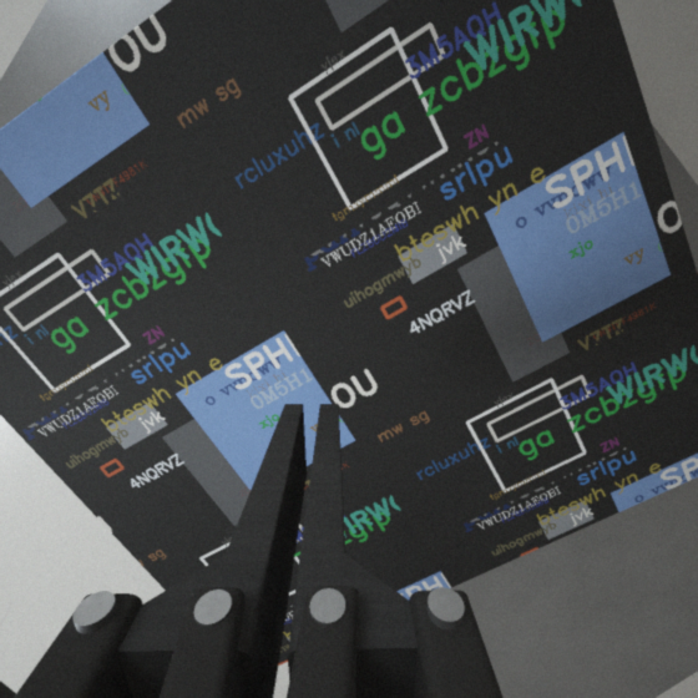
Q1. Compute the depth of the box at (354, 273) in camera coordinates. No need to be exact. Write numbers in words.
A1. Thirteen centimetres

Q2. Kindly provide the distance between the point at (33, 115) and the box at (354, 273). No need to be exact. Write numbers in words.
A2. Eleven centimetres

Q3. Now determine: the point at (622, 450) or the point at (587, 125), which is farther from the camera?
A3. The point at (622, 450)

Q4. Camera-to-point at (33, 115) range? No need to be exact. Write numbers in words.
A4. Twelve centimetres

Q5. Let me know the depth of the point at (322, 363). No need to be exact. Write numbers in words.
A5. Fourteen centimetres

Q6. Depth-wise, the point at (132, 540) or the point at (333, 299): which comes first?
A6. The point at (333, 299)

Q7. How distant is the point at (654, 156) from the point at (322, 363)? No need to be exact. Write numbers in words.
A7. Thirteen centimetres

